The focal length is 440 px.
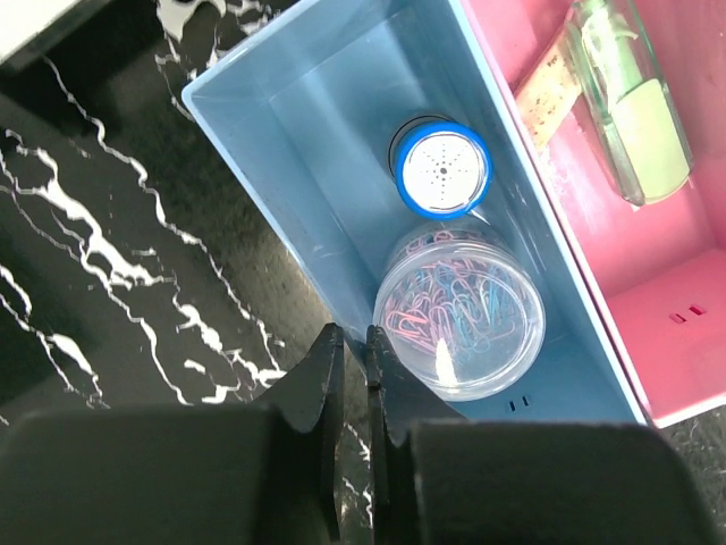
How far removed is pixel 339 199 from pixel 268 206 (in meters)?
0.068

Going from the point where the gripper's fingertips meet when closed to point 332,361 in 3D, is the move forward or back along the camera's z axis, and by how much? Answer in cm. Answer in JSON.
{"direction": "back", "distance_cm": 4.2}

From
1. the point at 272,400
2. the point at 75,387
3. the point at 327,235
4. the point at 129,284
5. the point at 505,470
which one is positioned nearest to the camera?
the point at 505,470

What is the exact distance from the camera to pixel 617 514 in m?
0.030

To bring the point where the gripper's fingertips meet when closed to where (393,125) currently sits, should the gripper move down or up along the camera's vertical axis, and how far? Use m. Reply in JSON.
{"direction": "up", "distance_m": 0.082}

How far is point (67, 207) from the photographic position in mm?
202

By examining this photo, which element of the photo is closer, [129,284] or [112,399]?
[129,284]

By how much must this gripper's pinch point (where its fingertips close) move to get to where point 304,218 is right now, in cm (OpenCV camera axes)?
(-1.9, -4.0, 0.8)

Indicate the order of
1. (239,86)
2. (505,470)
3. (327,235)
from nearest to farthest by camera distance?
(505,470) < (239,86) < (327,235)

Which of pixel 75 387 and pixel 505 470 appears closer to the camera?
pixel 505 470

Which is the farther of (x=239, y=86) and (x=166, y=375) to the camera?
(x=166, y=375)

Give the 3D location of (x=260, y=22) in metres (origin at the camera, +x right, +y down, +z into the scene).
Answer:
(-0.042, -0.101, 0.175)

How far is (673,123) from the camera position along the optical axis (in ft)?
0.537

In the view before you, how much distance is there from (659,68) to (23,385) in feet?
1.083

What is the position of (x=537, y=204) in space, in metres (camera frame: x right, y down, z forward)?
(0.050, -0.021, 0.128)

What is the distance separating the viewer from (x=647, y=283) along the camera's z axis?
0.196 metres

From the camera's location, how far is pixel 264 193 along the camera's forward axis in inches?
5.23

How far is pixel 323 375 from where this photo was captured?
98 mm

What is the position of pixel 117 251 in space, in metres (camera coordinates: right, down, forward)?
(-0.118, -0.012, 0.209)

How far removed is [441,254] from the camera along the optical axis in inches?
6.05

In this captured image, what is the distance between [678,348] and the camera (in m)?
0.158

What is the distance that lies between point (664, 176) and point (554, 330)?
0.249 feet

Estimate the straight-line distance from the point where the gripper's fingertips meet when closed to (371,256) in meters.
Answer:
0.060

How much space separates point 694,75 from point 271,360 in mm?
214

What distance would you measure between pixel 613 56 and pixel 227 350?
0.207m

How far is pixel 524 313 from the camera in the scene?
160mm

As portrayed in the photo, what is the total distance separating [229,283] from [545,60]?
0.164 meters
